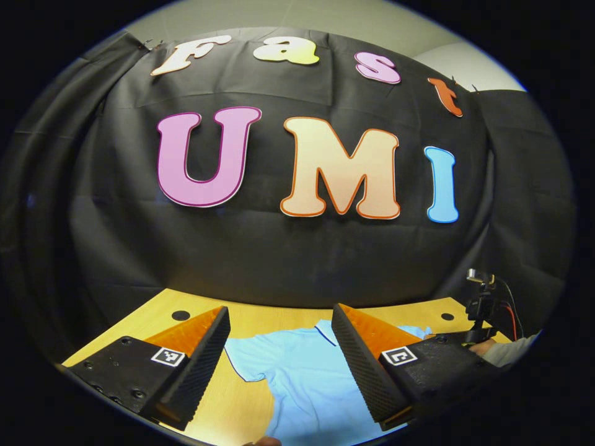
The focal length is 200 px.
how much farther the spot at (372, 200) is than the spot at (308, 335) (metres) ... 0.089
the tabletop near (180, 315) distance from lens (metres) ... 0.417
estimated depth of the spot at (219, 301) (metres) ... 0.531
